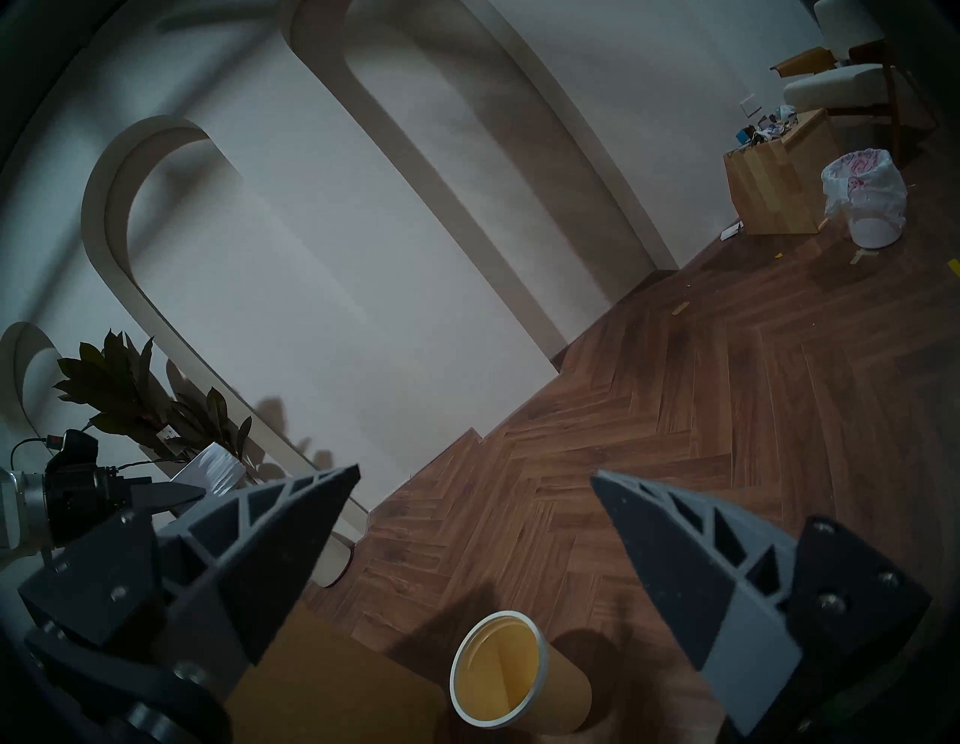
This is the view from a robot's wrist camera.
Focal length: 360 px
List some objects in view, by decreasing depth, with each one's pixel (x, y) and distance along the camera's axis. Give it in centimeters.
1. green leafy plant: [198, 425], 147.5 cm
2. wooden box: [775, 186], 117.8 cm
3. yellow paper cup: [505, 672], 67.5 cm
4. brown cardboard box: [315, 683], 57.3 cm

